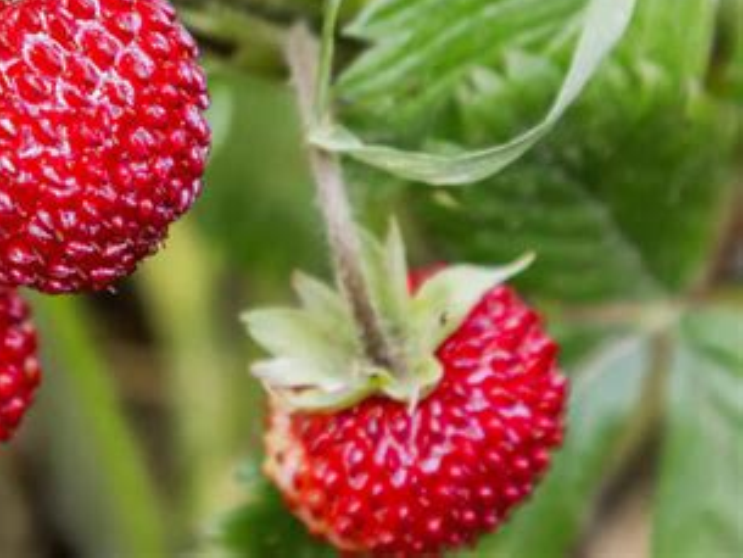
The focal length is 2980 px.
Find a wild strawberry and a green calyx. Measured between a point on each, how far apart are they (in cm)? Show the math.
Wild strawberry: pixel (59, 132), depth: about 12.1 cm
Green calyx: pixel (339, 344), depth: about 13.6 cm
Gap across the image: about 1.5 cm
Depth gap = 13.6 - 12.1 = 1.5 cm
Distance = sqrt(gap across the image^2 + depth gap^2) = sqrt(1.5^2 + 1.5^2) = 2.1 cm
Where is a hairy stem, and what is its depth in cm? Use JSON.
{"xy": [337, 205], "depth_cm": 13.5}
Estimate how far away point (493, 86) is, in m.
0.153
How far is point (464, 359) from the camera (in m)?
0.137
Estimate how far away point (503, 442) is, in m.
0.135
